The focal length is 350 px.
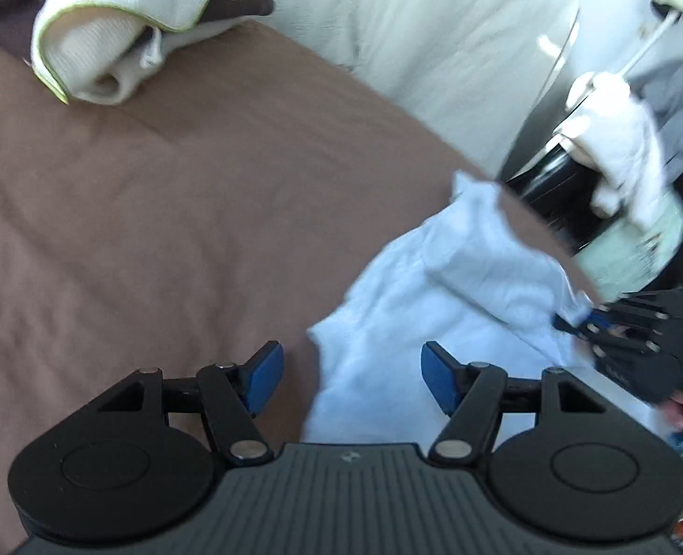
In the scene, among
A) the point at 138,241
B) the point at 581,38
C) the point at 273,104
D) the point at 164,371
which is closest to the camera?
the point at 164,371

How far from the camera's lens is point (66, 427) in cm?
5.5

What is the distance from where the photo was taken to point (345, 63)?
0.700 metres

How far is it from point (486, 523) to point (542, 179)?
114.9 cm

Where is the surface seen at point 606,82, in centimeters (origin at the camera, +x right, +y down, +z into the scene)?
(83.3, -61.6, 74.4)

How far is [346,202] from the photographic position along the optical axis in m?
0.306

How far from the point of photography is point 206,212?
0.693 ft

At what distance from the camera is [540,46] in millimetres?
646

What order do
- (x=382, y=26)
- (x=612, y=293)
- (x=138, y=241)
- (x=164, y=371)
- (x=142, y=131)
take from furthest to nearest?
1. (x=612, y=293)
2. (x=382, y=26)
3. (x=142, y=131)
4. (x=138, y=241)
5. (x=164, y=371)

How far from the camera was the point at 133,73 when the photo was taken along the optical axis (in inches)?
8.12

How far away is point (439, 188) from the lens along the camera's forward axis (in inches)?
17.84

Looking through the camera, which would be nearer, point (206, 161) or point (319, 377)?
point (319, 377)

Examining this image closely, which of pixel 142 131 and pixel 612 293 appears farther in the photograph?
pixel 612 293

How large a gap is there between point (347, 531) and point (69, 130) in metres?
0.272

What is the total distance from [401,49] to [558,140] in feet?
1.860

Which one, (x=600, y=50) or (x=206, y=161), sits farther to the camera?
(x=600, y=50)

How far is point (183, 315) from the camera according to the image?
164 mm

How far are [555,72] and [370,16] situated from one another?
50.3cm

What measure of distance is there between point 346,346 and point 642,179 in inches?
45.21

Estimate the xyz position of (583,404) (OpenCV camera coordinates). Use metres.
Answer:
(0.063, 0.034, 0.072)

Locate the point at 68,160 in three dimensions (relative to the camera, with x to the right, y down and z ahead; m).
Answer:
(-0.175, -0.073, 0.165)

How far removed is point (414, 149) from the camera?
0.498 m

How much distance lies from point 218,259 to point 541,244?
0.615 metres
